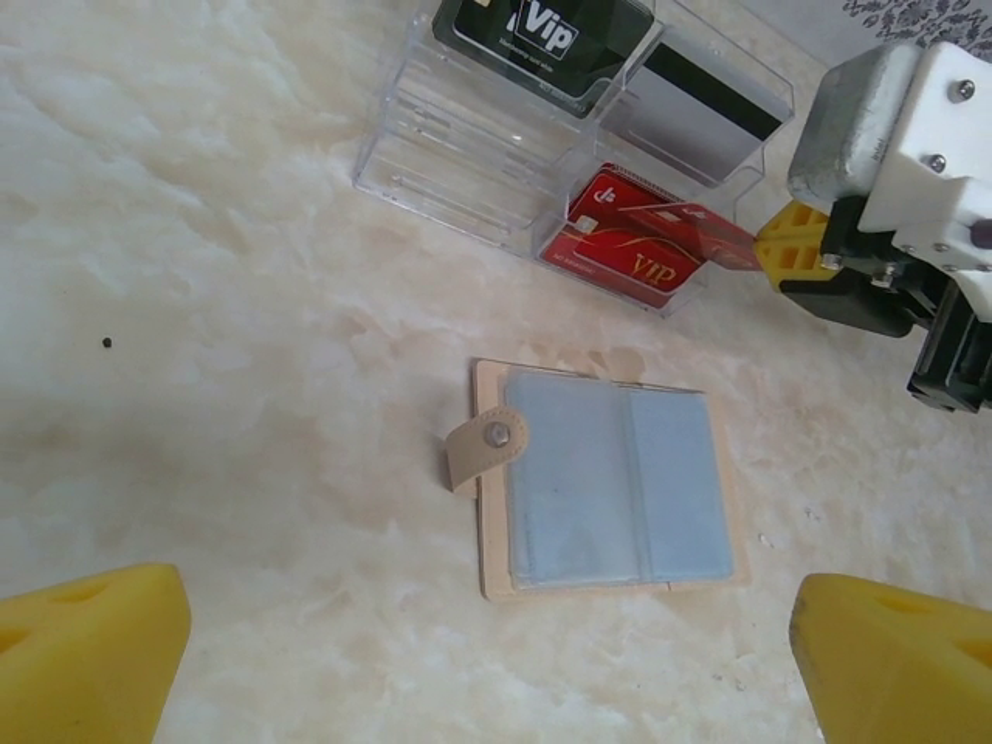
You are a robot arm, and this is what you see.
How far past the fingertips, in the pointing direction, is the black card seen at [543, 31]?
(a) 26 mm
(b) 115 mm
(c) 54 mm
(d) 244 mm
d
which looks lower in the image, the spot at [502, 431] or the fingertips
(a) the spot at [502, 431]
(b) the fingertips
b
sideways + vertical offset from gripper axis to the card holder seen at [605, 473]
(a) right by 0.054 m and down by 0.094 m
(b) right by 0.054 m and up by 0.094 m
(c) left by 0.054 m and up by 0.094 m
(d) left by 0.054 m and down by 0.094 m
a
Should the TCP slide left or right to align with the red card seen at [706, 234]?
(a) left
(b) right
b
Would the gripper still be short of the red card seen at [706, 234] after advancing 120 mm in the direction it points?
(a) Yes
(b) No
a
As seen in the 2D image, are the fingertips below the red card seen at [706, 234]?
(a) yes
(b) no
a
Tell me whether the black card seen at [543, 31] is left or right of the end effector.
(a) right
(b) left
a
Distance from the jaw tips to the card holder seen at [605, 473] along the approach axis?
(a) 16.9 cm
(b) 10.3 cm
a
